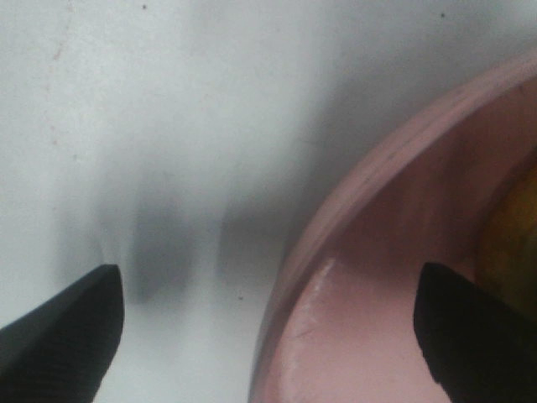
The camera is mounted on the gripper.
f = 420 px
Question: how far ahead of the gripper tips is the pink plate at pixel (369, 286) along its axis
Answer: approx. 0.7 centimeters

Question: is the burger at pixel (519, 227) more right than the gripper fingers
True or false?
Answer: true

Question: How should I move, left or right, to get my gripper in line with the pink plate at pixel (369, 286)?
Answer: right

